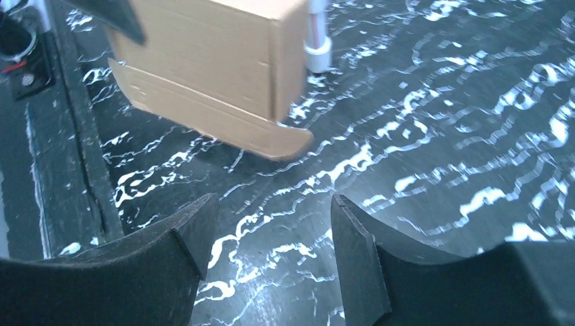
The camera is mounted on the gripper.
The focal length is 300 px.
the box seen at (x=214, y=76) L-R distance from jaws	0.053 metres left
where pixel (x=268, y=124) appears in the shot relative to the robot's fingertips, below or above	above
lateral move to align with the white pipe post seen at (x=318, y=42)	0.047 metres right
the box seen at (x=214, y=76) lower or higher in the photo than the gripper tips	higher
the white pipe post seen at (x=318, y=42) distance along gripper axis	0.251 metres
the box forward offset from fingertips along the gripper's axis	0.136 metres
